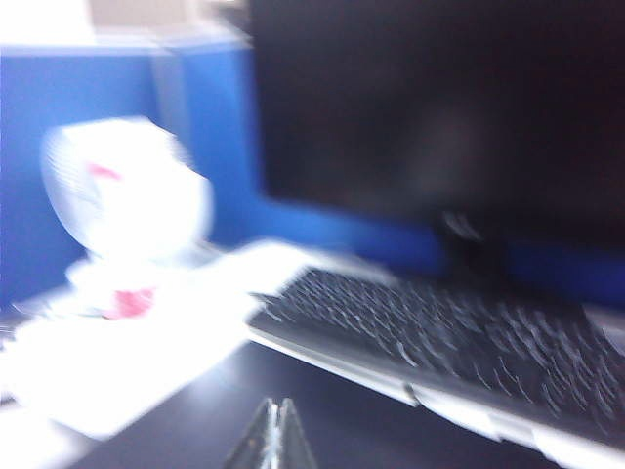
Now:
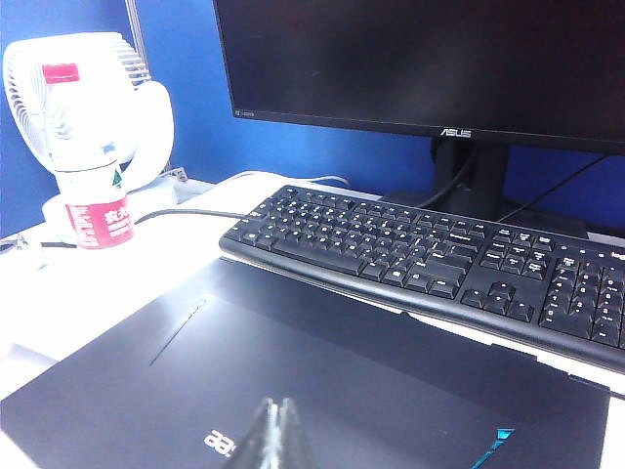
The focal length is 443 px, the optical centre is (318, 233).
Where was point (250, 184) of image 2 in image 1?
[268, 256]
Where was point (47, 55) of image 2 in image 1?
[92, 146]
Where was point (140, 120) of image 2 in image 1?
[171, 201]
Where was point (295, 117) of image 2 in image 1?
[313, 204]
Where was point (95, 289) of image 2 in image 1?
[125, 365]
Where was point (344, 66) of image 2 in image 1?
[358, 165]
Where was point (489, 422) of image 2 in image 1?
out of view
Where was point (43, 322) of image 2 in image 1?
[78, 398]
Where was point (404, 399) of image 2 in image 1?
out of view
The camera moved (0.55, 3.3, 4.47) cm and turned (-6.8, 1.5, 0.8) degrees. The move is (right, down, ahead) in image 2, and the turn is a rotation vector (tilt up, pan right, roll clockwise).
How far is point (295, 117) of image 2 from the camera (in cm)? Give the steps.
In image 1: (313, 204)
Lens distortion: small
Corrected for the turn = (313, 204) rotated by (6.8, -1.5, -0.8) degrees = (300, 151)
Shift in y = 151 - 117 = 34 px
Pixels from centre = 151 - 233 = -82 px
Depth = (focal length * move down - pixels from centre * move ahead) / shift = (443 * 3.3 - (-82) * 4.47) / 34 = (1461.9 - (-366.54)) / 34 = 1828.44 / 34 = 53.8 cm
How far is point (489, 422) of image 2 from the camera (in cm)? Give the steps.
In image 1: out of view, so can't triangulate
Depth by eye: about 27.5 cm
